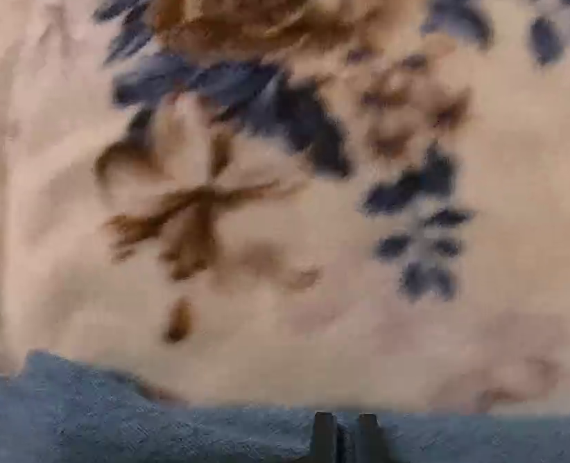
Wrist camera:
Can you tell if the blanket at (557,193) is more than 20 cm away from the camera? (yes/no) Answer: no
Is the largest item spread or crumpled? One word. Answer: Spread
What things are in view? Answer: A cream floral cloth, a blue-grey cloth and two dark gripper tips are in view.
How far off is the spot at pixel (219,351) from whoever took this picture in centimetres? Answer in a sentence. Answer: The depth is 11.2 cm.
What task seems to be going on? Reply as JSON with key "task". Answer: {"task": "handling cloth"}
